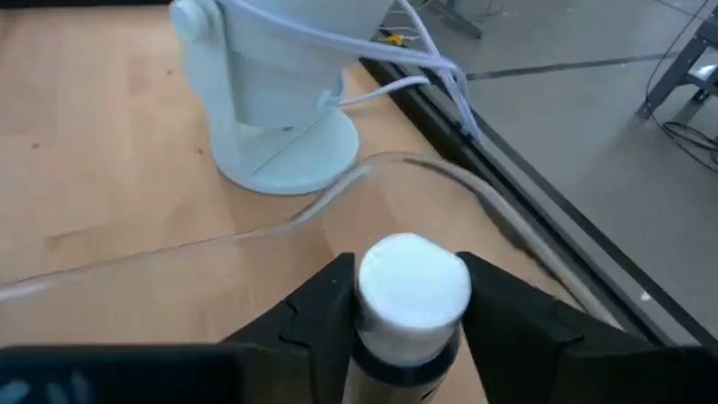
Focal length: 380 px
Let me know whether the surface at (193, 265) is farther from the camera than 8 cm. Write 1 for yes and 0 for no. 1
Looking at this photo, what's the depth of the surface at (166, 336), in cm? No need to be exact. 18
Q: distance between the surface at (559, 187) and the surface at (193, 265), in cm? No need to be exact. 166
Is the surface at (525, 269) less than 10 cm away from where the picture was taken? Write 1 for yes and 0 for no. 0
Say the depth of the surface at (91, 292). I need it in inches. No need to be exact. 7
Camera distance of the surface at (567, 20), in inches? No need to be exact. 117
